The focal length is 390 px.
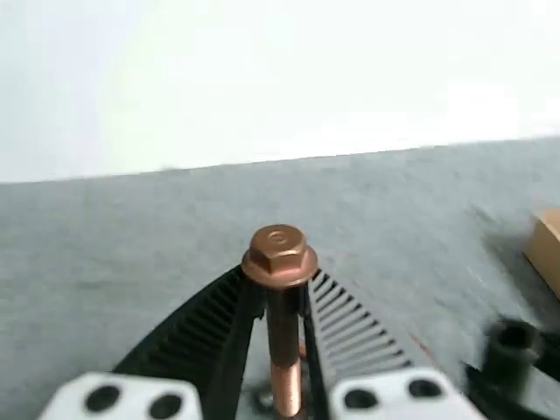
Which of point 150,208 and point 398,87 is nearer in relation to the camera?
point 150,208

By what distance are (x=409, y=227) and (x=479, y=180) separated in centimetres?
16.5

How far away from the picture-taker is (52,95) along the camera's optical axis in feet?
1.503

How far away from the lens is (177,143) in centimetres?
52.6

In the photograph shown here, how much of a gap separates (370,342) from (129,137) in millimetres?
483

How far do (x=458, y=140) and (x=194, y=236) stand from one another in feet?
1.479

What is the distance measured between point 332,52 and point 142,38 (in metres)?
0.228

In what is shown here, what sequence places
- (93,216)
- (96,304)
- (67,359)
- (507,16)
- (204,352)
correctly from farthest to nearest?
(507,16) > (93,216) > (96,304) > (67,359) > (204,352)

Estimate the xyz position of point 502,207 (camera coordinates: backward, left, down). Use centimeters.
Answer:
(-49.1, -27.4, -0.3)

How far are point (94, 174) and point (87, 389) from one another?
50.1cm

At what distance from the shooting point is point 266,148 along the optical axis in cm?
56.0

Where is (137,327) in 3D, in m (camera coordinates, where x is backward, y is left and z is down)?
(-0.325, 0.118, 0.096)

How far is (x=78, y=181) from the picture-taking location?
0.511m

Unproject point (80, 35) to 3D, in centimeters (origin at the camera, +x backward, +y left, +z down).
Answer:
(-43.0, 21.8, -19.0)

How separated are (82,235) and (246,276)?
363 millimetres

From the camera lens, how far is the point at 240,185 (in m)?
0.516

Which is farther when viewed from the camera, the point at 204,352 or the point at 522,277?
the point at 522,277

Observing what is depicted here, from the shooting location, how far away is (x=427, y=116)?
0.591 m

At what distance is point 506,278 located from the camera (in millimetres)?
389

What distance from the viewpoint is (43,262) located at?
1.263 feet

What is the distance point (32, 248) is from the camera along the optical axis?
15.84 inches

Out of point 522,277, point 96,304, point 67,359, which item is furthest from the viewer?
point 522,277

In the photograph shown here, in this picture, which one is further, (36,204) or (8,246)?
(36,204)
